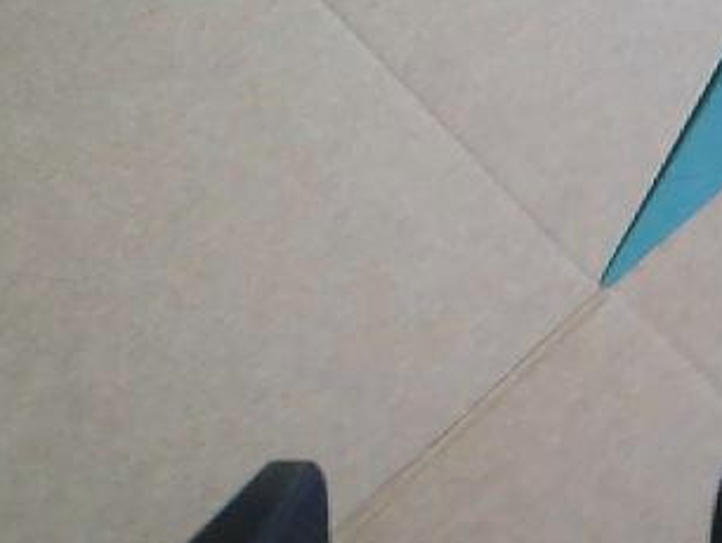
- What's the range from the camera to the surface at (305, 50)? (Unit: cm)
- about 33.0 cm
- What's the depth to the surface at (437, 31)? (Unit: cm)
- about 32.4 cm
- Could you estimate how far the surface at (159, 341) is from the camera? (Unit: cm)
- about 31.0 cm
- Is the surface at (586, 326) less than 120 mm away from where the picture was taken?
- no
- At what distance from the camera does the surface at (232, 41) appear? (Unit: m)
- about 0.338 m
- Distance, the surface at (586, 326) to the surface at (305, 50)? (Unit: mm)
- about 112 mm
